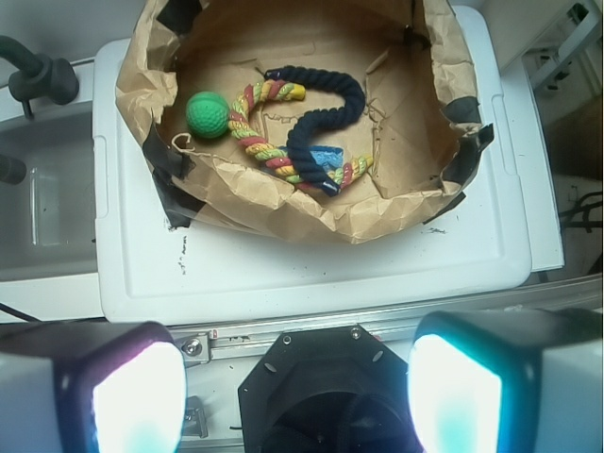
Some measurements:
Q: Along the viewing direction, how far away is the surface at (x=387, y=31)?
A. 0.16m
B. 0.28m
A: B.
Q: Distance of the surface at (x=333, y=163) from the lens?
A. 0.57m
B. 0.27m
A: B.
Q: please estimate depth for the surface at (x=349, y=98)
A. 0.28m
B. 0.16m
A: A.
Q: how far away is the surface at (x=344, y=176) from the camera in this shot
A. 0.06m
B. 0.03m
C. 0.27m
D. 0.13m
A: C.
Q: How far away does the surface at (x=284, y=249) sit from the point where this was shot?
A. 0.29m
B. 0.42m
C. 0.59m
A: A.
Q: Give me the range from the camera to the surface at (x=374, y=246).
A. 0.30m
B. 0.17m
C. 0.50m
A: A.
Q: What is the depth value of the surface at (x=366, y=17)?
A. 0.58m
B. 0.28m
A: B.
